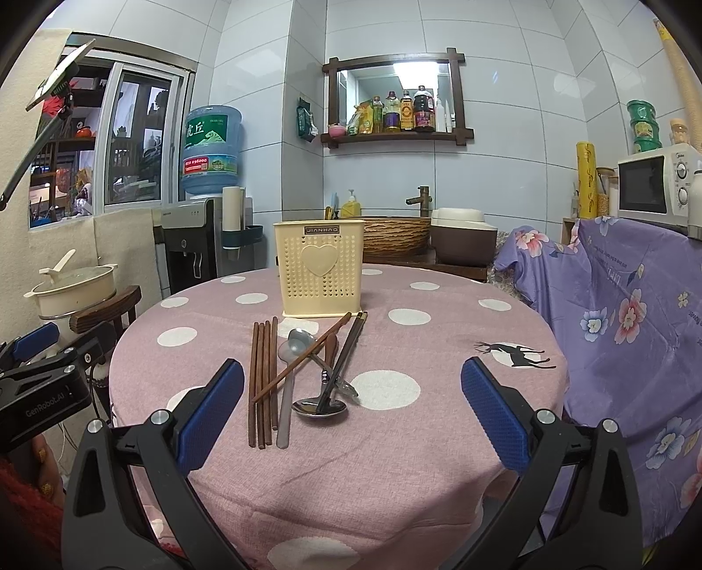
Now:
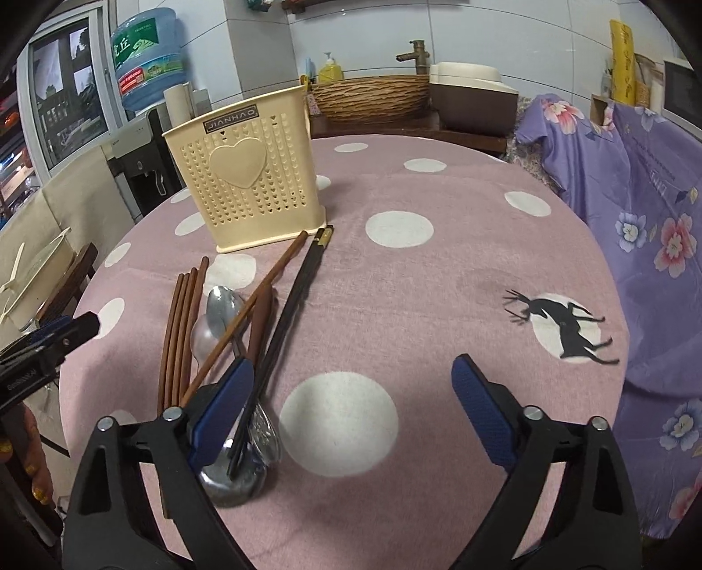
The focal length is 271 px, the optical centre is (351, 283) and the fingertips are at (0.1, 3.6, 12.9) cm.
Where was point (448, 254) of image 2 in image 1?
[440, 328]
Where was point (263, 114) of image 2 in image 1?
[341, 233]
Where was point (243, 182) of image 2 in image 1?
[319, 272]
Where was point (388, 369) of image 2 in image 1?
[410, 370]
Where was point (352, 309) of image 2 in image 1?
[385, 348]
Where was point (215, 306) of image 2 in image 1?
[299, 337]
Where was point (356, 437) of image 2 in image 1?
[396, 394]
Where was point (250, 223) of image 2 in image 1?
[314, 301]
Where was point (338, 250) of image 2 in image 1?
[372, 324]
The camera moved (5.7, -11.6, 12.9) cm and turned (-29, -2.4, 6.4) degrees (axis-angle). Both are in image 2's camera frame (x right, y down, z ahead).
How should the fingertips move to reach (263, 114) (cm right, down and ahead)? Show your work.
Match in image 1: (341, 233)
Lens distortion: too large to triangulate
Depth by eye ~ 19.0 cm
Right of the camera ~ -7.6 cm
Down from the camera ~ -14.5 cm
Offset = (right, down, depth) - fingertips = (-7.6, -14.5, 19.0) - (0.1, 3.6, 12.9) = (-7.7, -18.1, 6.1) cm
Between the fingers? no
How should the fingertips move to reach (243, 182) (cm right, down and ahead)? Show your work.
Match in image 1: (319, 272)
Lens distortion: too large to triangulate
Depth by eye ~ 23.3 cm
Right of the camera ~ -10.5 cm
Down from the camera ~ -9.8 cm
Offset = (right, down, depth) - fingertips = (-10.5, -9.8, 23.3) - (0.1, 3.6, 12.9) = (-10.6, -13.4, 10.4) cm
Between the fingers? no
